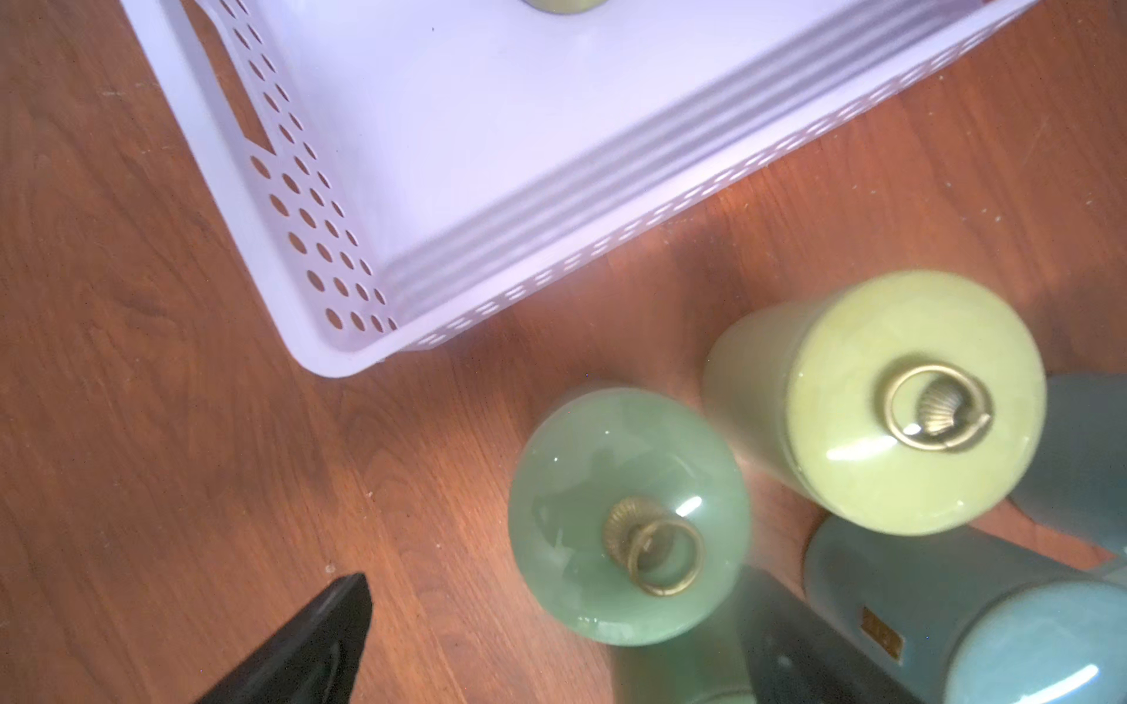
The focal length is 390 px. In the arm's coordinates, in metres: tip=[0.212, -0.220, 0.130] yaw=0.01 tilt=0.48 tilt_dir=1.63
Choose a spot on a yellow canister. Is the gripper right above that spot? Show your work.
Yellow canister: pixel (874, 392)
Where the gripper would land: (558, 537)
Offset right in the image ≈ 0.094 m
Offset up in the image ≈ 0.041 m
Image right, in the arm's axes = (cos(yaw), sin(yaw)) = (cos(0.01), sin(0.01)) = (1.000, 0.010)
Image up, in the arm's axes = (-sin(yaw), cos(yaw)) = (-0.010, 1.000)
Move = offset right × image right + offset up × image up = 0.094 × (1.000, 0.010) + 0.041 × (-0.010, 1.000) = (0.094, 0.042) m
Target = tip + move = (0.212, -0.220) + (0.094, 0.042) = (0.306, -0.178) m
Length of the move = √(0.094² + 0.042²) = 0.103 m
Lined up (within 0.02 m)? 0.103 ≥ 0.02, so no
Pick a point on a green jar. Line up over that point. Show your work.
Green jar: pixel (628, 497)
Where the gripper would land: (558, 537)
Offset right in the image ≈ 0.021 m
Offset up in the image ≈ 0.012 m
Image right, in the arm's axes = (cos(yaw), sin(yaw)) = (cos(0.01), sin(0.01)) = (1.000, 0.010)
Image up, in the arm's axes = (-sin(yaw), cos(yaw)) = (-0.010, 1.000)
Move = offset right × image right + offset up × image up = 0.021 × (1.000, 0.010) + 0.012 × (-0.010, 1.000) = (0.021, 0.012) m
Target = tip + move = (0.212, -0.220) + (0.021, 0.012) = (0.233, -0.208) m
Length of the move = √(0.021² + 0.012²) = 0.024 m
Lined up already (within 0.02 m)? 0.024 ≥ 0.02, so no
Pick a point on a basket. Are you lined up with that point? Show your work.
Basket: pixel (487, 135)
Where the gripper would land: (558, 537)
Offset right in the image ≈ -0.038 m
Offset up in the image ≈ 0.165 m
Image right, in the arm's axes = (cos(yaw), sin(yaw)) = (cos(0.01), sin(0.01)) = (1.000, 0.010)
Image up, in the arm's axes = (-sin(yaw), cos(yaw)) = (-0.010, 1.000)
Move = offset right × image right + offset up × image up = -0.038 × (1.000, 0.010) + 0.165 × (-0.010, 1.000) = (-0.040, 0.165) m
Target = tip + move = (0.212, -0.220) + (-0.040, 0.165) = (0.172, -0.055) m
Length of the move = √((-0.040)² + 0.165²) = 0.170 m
Lined up (within 0.02 m)? 0.170 ≥ 0.02, so no
